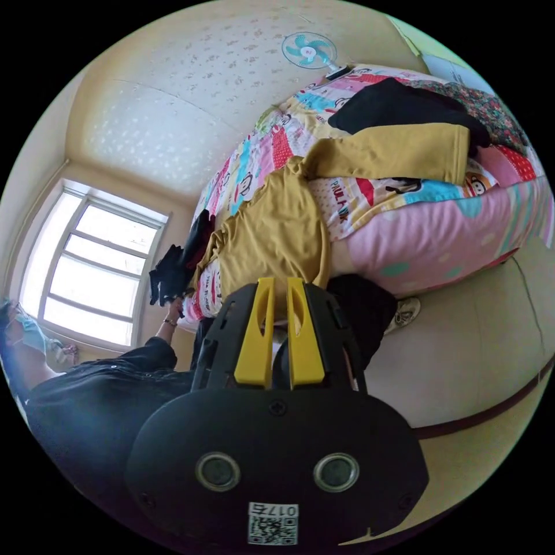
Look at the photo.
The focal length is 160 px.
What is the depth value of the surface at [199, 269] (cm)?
roughly 85.4 cm

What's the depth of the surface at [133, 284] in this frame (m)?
roughly 1.533 m

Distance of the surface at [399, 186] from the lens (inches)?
roughly 9.2 in

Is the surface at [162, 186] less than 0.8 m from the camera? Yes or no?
no

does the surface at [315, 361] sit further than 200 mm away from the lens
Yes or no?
no

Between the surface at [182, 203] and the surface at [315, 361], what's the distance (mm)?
roughly 2682 mm

